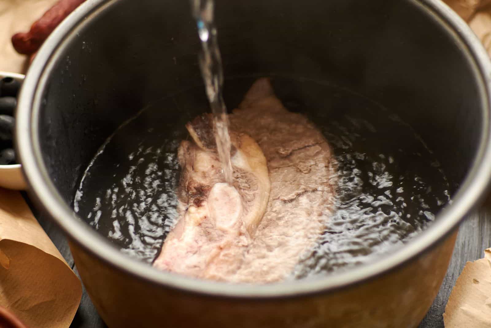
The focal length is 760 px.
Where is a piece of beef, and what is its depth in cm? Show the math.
Pixel: (284, 201)
Endpoints: (215, 279), (303, 117)
Size in pixels = √((303 - 215)² + (279 - 117)²) = 184 px
Actual size ≈ 10.8 cm
Depth = focal length · actual size / size in pixels = 760 · 10.8 / 184 = 44.6 cm
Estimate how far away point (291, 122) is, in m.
0.502
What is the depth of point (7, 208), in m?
0.473
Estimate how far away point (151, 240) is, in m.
0.440
